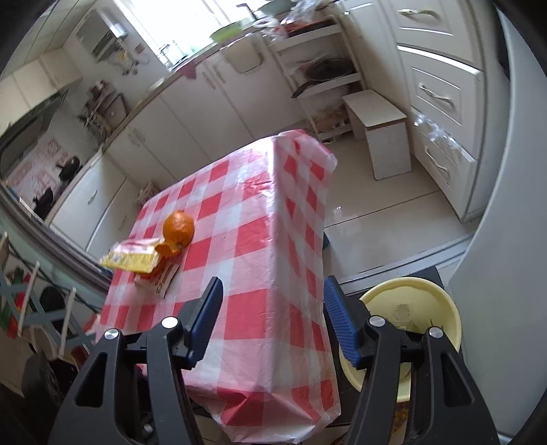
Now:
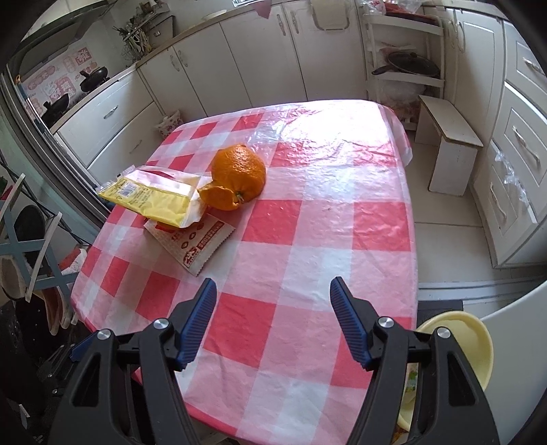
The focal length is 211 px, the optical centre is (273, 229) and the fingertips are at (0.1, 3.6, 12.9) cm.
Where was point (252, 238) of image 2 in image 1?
[187, 268]
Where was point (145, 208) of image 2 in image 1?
[128, 266]
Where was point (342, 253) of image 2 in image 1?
[229, 261]
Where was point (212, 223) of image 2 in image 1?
[168, 266]
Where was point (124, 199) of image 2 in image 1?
[115, 264]
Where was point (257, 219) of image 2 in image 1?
[190, 256]
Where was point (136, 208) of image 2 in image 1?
[123, 267]
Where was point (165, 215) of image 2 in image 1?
[140, 268]
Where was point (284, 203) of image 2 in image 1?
[203, 241]
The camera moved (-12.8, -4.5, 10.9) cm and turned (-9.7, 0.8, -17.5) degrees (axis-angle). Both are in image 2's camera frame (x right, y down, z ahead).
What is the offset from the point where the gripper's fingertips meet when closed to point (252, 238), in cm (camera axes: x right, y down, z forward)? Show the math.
Match in image 1: (187, 268)
Lens distortion: too large to triangulate
Estimated depth ≈ 21.3 cm
Right of the camera = (x - centre x) × depth / focal length = (252 - 273) × 21.3 / 211 = -2.1 cm
Down from the camera = (y - centre y) × depth / focal length = (238 - 229) × 21.3 / 211 = 0.9 cm
From the fingertips = (right, down, depth) - fingertips = (-2.1, 0.9, 21.3) - (0.1, 3.6, 12.9) = (-2.2, -2.7, 8.4) cm
If I closed now, would that point be between the fingertips? no
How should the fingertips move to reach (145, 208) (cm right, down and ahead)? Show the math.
Match in image 1: (128, 266)
Lens distortion: large, but it mostly cancels out here
Without the rotation = (128, 266) rotated by (9.7, -0.8, 17.5) degrees = (124, 185)
Shift in y = 185 - 208 = -23 px
Pixels from centre = 185 - 229 = -44 px
Depth = (focal length × move down - pixels from centre × move ahead) / shift = (211 × (-4.5) - (-44) × 10.9) / (-23) = (-949.5 - (-479.6)) / (-23) = -469.9 / (-23) = 20.4 cm
Right of the camera ≈ -14.3 cm
Down from the camera ≈ -2.3 cm
From the fingertips = (right, down, depth) - fingertips = (-14.3, -2.3, 20.4) - (0.1, 3.6, 12.9) = (-14.4, -5.9, 7.5) cm
If I closed now, would that point be between the fingertips? no
